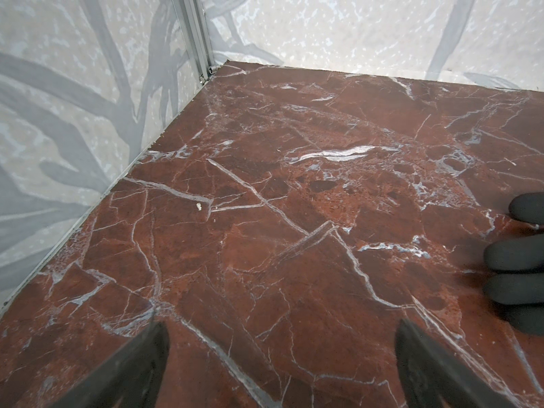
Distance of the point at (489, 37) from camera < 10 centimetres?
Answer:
no
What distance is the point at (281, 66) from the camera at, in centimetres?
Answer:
38.8 centimetres
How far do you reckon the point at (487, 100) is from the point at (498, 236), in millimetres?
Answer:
221 millimetres
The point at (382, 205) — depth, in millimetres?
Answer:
207 millimetres
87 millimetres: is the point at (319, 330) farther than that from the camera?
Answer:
yes
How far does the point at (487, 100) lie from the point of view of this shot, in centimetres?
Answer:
29.8 centimetres
